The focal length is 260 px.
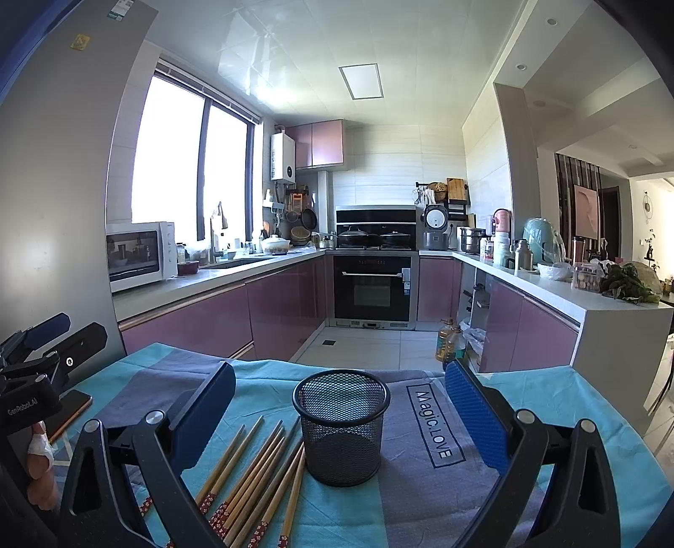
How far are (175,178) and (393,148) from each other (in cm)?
220.4

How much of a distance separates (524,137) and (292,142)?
7.194 feet

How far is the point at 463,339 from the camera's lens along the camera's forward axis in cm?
158.9

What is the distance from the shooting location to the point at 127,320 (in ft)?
1.74

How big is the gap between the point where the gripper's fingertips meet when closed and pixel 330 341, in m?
2.14

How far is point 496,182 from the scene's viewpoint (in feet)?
5.18

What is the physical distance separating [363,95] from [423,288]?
72.86 inches

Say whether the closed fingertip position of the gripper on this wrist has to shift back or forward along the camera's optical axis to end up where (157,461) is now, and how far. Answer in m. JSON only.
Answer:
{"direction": "back", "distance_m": 0.087}

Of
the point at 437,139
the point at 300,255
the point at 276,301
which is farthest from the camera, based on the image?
the point at 437,139

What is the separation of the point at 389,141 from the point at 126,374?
2969mm

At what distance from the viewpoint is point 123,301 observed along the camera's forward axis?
1.855 ft

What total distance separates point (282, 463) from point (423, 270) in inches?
86.62

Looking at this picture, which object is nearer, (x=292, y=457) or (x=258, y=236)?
(x=292, y=457)

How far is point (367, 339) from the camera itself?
2243 millimetres

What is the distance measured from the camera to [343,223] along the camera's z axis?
2711 mm

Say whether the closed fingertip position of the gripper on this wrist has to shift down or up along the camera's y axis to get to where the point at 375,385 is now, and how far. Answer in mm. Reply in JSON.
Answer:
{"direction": "down", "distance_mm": 47}

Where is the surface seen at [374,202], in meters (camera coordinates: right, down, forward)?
(0.390, -0.964, 2.692)

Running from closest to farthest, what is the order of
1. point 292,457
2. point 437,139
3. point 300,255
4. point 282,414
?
point 292,457
point 282,414
point 300,255
point 437,139

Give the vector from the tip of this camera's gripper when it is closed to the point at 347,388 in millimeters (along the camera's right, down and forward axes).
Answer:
(7, 54, 99)

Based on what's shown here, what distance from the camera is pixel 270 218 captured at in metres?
2.35

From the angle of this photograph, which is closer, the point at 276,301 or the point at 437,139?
the point at 276,301

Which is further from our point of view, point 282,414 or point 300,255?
point 300,255

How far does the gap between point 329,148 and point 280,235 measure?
105.6 centimetres

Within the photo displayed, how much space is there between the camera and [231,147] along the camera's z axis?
1859 mm

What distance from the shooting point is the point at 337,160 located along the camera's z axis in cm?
243.5

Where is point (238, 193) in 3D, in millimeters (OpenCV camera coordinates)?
(-914, -888, 2109)

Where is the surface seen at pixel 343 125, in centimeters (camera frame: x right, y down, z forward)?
(4.8, -176.6, 234.5)
